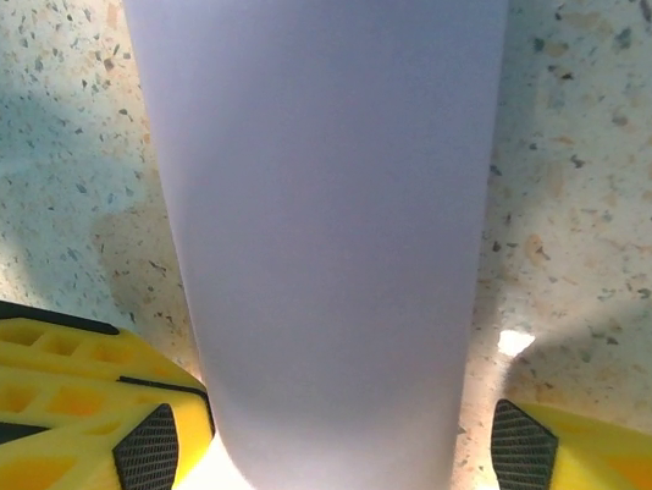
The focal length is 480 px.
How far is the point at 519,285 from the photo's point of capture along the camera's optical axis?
0.287 feet

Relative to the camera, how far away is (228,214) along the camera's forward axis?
75 millimetres

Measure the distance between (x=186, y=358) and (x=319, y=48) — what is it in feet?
0.367

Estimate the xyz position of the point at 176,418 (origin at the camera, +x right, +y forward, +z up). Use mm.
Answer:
(-34, 107, -39)

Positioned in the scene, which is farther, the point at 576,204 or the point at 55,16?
the point at 55,16

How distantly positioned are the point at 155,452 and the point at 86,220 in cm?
8.8

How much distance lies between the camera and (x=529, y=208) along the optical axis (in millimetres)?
82

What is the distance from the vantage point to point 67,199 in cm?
14.7

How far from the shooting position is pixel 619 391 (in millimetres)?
85

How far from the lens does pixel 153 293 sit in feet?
0.466

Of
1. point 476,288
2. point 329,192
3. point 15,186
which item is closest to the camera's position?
point 329,192

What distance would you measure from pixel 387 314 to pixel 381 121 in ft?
0.103

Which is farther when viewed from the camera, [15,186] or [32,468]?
[15,186]

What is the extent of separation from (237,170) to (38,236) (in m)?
0.126

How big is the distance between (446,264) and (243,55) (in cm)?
4.5

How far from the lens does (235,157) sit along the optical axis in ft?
0.229

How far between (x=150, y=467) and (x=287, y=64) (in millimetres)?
69

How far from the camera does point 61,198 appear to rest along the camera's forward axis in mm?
148

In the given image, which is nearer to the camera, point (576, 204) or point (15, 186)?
point (576, 204)

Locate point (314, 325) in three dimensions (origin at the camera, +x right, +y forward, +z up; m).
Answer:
(-0.002, 0.079, -0.013)

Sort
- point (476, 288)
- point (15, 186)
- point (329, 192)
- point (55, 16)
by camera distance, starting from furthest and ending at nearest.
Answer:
point (15, 186), point (55, 16), point (476, 288), point (329, 192)

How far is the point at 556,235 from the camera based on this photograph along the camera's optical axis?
0.266ft

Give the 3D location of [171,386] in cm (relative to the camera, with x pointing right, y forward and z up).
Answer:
(-3.8, 11.6, -3.5)
